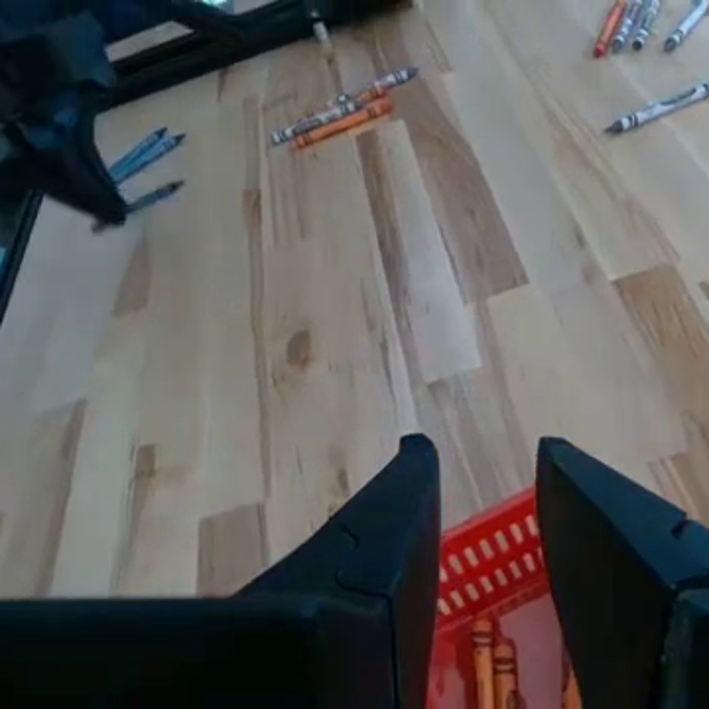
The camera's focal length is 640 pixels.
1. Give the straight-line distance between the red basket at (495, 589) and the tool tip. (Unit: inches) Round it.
around 7 in
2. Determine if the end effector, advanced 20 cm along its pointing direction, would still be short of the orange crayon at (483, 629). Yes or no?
no
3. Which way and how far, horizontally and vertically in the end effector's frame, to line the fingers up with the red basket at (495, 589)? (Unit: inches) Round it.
1 in right and 5 in down
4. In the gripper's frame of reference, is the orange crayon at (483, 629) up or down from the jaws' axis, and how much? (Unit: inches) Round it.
6 in down
